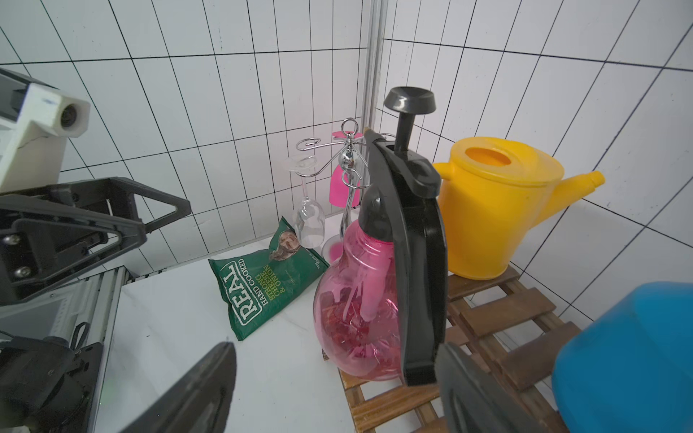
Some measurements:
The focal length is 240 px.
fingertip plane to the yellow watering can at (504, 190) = 13.7cm
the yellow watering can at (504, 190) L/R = right
